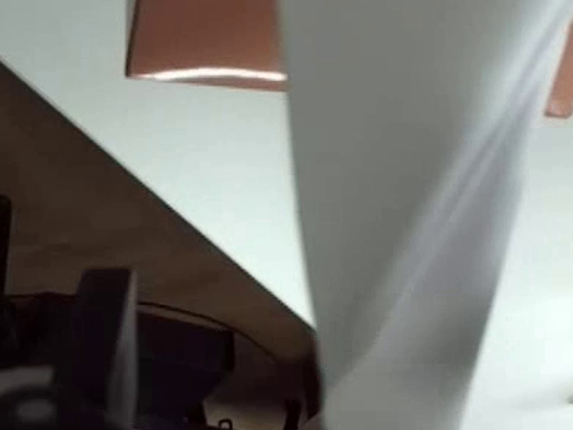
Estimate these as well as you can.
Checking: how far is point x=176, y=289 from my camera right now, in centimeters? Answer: 190.6 cm
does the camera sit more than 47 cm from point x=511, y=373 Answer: Yes
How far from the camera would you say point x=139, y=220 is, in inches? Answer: 68.4 in
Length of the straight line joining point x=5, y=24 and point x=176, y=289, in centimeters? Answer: 151.6 cm
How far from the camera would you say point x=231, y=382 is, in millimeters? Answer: 2175 mm
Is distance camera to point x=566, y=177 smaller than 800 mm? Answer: Yes
